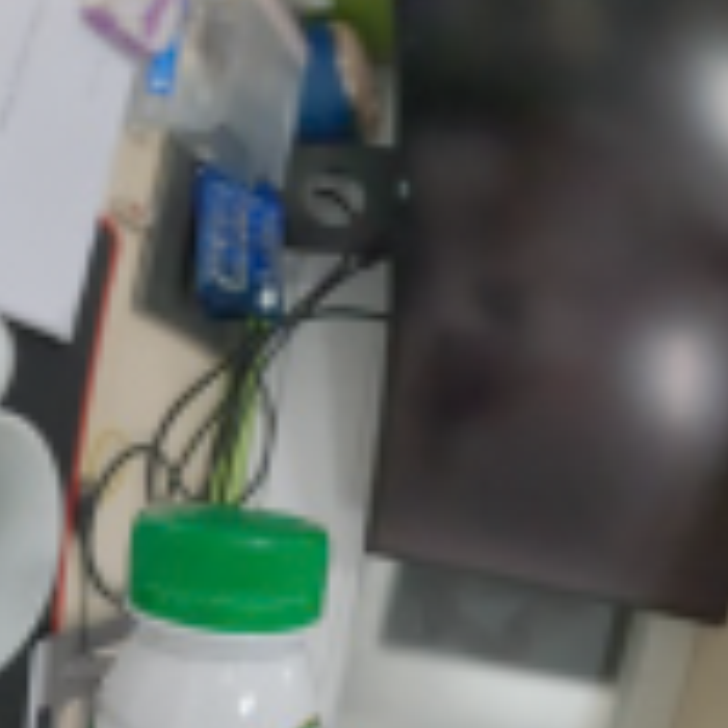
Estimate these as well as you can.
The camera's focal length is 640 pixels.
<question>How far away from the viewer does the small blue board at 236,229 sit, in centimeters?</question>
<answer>The small blue board at 236,229 sits about 46.1 cm away.</answer>
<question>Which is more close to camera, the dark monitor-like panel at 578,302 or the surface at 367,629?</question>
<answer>the dark monitor-like panel at 578,302</answer>
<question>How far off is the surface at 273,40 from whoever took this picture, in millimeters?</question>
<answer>The surface at 273,40 sits about 454 mm away.</answer>
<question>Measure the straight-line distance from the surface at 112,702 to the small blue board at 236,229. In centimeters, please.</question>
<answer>Just about 40.9 cm.</answer>
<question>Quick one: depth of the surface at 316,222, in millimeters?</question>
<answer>It's roughly 543 mm from the lens.</answer>
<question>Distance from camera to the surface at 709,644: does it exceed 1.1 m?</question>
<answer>No</answer>
